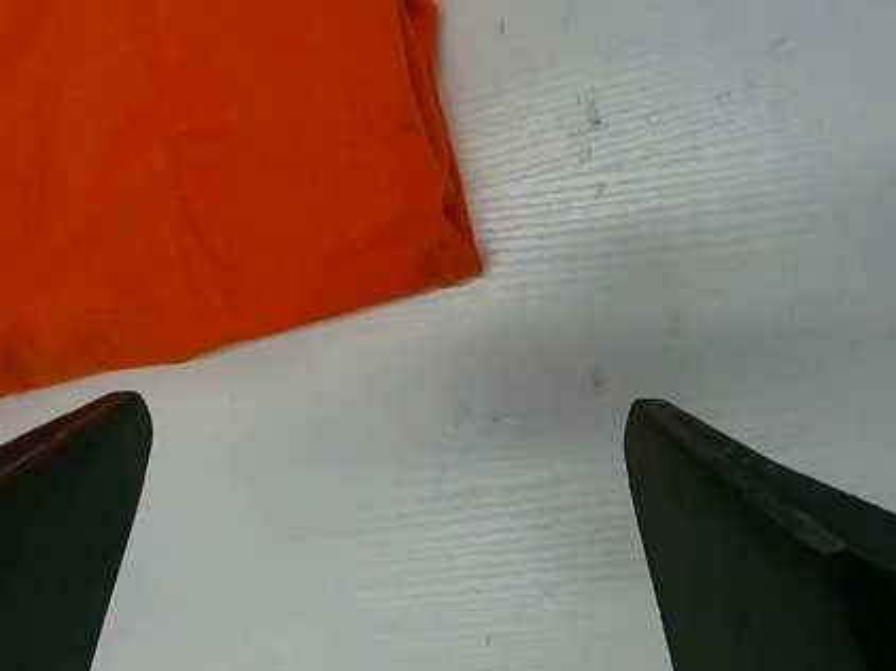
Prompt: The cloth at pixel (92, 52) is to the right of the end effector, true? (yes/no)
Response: No.

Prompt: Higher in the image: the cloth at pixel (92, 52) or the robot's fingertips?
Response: In the image, the cloth at pixel (92, 52) appears higher than the robot's fingertips.

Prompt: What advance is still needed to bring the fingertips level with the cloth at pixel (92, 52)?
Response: The axial distance from the jaws to the cloth at pixel (92, 52) is 17.5 cm.

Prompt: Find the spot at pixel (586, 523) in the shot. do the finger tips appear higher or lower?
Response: The finger tips are higher in the shot.

